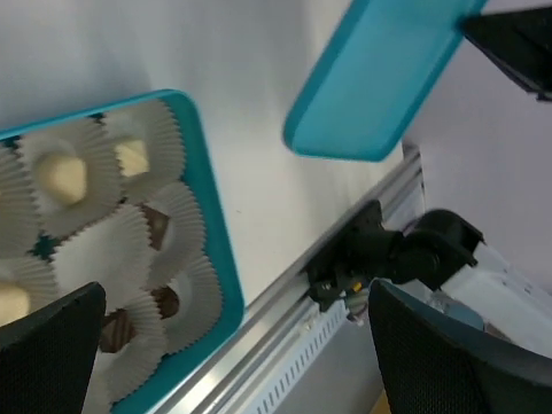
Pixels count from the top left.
The forward offset of the lid at (397, 37) from the gripper's fingertips along the gripper's axis is 8.2 inches.
Taken left-right from the claw, the lid at (397, 37) is located 4.3 inches right.
